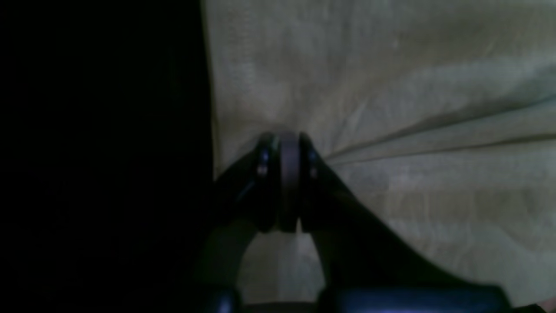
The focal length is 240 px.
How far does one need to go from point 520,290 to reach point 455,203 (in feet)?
0.209

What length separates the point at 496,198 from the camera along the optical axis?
0.127 m

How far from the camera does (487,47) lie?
0.110 meters

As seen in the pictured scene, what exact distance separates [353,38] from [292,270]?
0.121 metres

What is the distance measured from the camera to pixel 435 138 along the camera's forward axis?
0.119 meters

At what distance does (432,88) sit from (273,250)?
11.4 cm

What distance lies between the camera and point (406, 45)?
111mm

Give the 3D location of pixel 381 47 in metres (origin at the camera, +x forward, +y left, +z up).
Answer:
(0.110, -0.046, 0.052)

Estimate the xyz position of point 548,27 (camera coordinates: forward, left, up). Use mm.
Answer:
(106, -123, 61)

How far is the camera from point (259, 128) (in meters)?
0.115

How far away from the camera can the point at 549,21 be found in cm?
10.5

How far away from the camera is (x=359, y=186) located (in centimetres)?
12.2

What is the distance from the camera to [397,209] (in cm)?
12.4

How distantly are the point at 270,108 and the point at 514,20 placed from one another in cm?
12.0

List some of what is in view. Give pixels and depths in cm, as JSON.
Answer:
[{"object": "fabric", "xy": [412, 87], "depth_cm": 11.4}]
